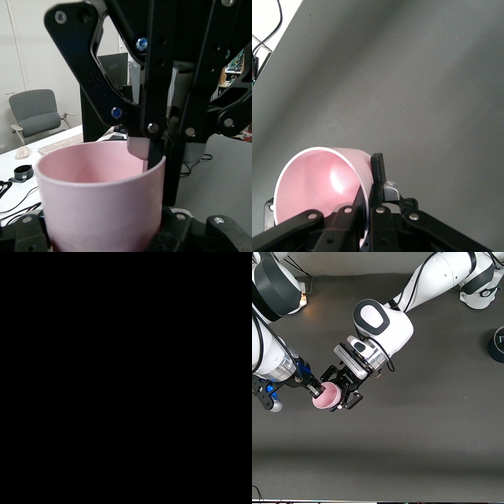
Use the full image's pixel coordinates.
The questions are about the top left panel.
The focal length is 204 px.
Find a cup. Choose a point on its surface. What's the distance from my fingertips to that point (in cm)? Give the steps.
Where the fingertips would meet: at (110, 205), depth: about 16.4 cm
Cup: at (100, 210), depth: about 8.0 cm
Forward = object depth - fingertip depth = 8.0 - 16.4 = -8.4 cm
Right of the fingertips: about 0.1 cm
Down from the fingertips: about -3.0 cm
Total distance = sqrt(forward^2 + right^2 + down^2) = sqrt((-8.4)^2 + 0.1^2 + (-3.0)^2) = 8.9 cm
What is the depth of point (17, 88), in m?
2.069
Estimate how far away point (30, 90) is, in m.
2.014
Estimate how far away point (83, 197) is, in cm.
7.8
